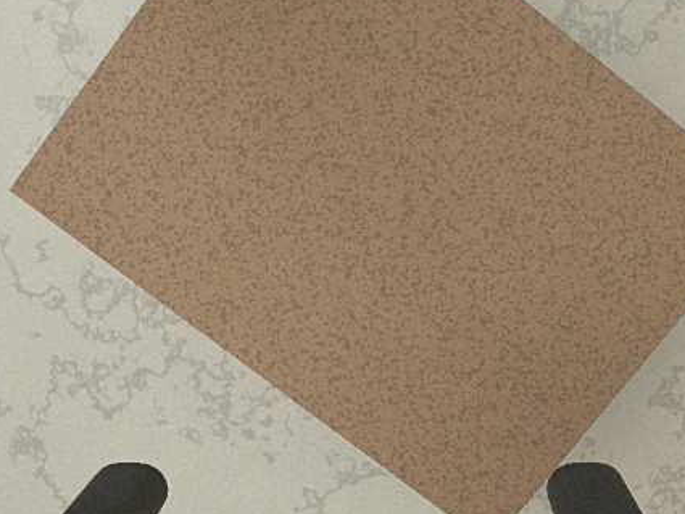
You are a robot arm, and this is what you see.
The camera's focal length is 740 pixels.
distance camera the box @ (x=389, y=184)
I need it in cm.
30.5 cm
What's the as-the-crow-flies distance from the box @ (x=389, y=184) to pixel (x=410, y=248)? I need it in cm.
2.8 cm
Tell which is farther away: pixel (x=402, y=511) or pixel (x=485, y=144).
pixel (x=402, y=511)
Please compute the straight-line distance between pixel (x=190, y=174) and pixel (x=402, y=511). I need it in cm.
23.3 cm
